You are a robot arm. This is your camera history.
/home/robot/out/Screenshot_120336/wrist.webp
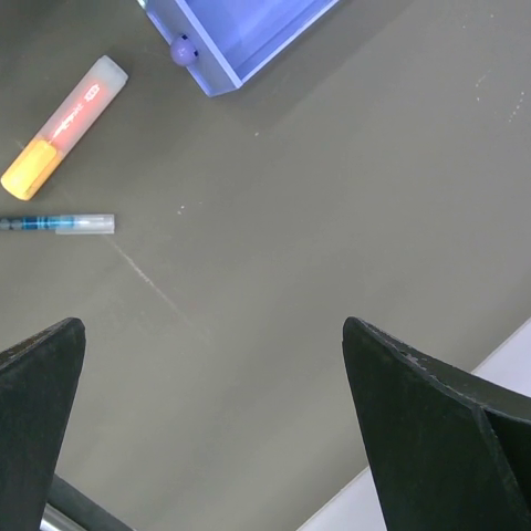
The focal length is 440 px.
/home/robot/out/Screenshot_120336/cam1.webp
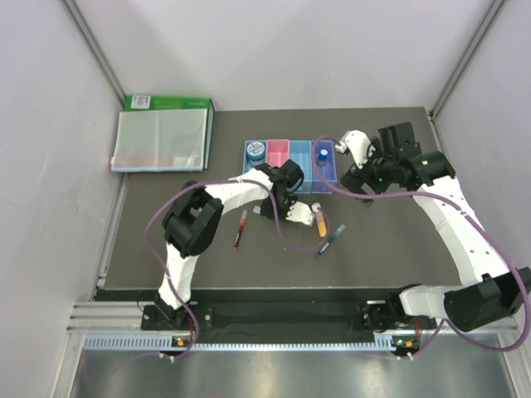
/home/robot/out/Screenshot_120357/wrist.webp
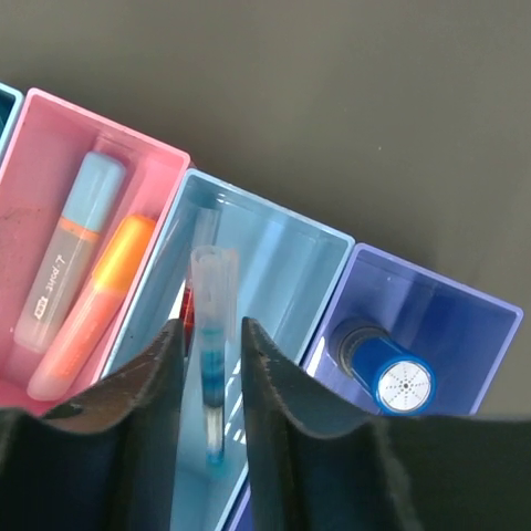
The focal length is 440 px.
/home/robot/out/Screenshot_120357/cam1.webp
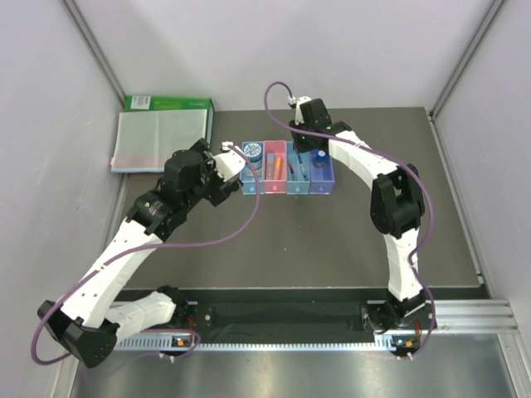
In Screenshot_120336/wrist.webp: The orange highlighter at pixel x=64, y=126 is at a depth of three hundred three millimetres.
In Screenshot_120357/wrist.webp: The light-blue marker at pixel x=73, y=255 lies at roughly two hundred thirty-four millimetres from the camera.
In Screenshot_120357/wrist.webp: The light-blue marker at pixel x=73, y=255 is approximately twenty-three millimetres in width.
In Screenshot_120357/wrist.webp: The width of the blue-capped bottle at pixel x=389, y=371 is twenty-five millimetres.
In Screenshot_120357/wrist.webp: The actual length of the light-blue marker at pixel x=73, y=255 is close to one hundred sixteen millimetres.
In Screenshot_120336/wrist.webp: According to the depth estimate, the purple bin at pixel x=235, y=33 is three hundred twenty-four millimetres from the camera.
